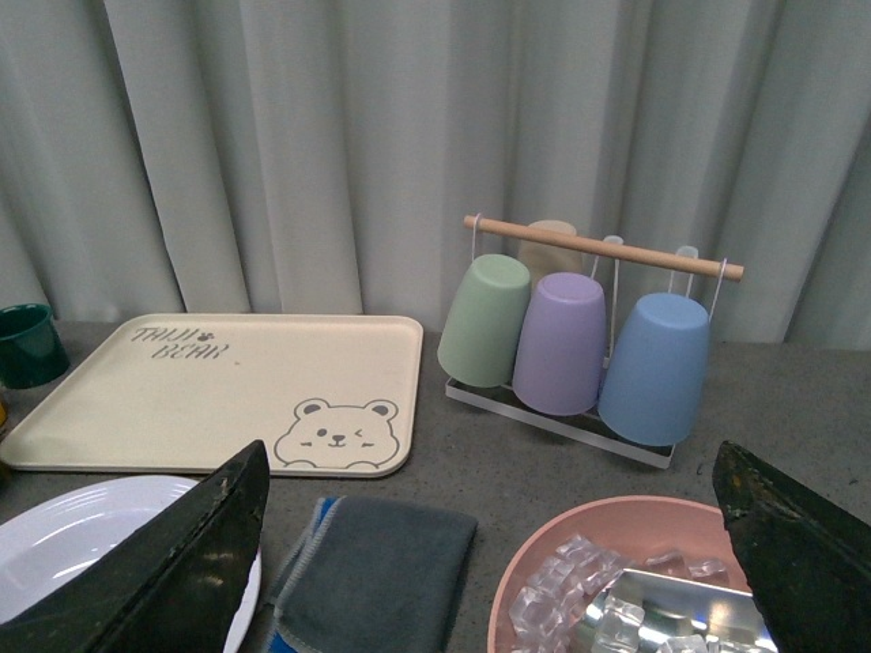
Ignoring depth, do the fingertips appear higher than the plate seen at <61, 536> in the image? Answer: Yes.
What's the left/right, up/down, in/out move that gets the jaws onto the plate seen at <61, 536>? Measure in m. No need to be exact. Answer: The move that takes the tool tip to the plate seen at <61, 536>, in its own frame, is 0.29 m to the left, 0.26 m down and 0.19 m forward.
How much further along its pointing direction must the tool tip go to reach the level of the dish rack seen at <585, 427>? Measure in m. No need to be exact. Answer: Along the tool axis, the dish rack seen at <585, 427> sits beyond the tool tip by 0.31 m.
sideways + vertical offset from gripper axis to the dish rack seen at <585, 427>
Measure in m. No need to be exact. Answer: To center the dish rack seen at <585, 427> on the tool axis, the gripper moves 0.13 m to the right and 0.26 m down.
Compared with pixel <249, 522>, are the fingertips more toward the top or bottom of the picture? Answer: The fingertips are closer to the top edge than pixel <249, 522>.
